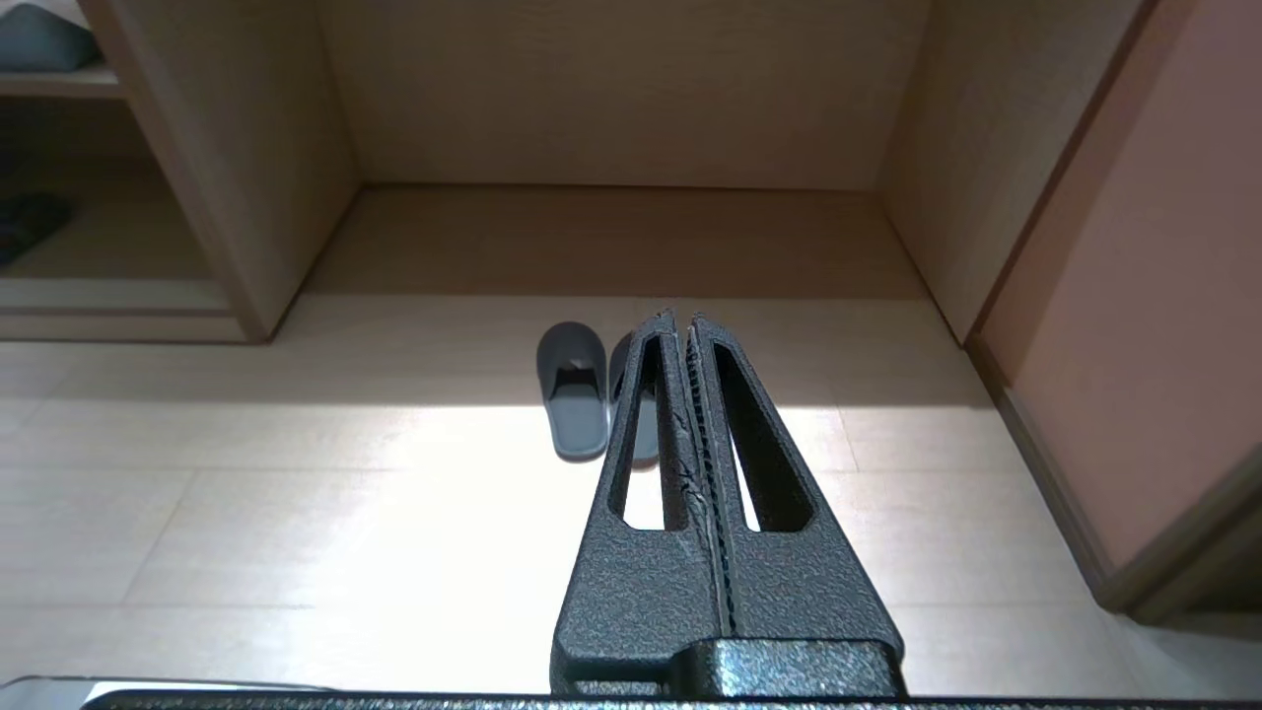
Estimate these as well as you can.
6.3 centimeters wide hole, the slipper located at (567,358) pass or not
No

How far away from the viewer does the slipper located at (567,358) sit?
993 millimeters

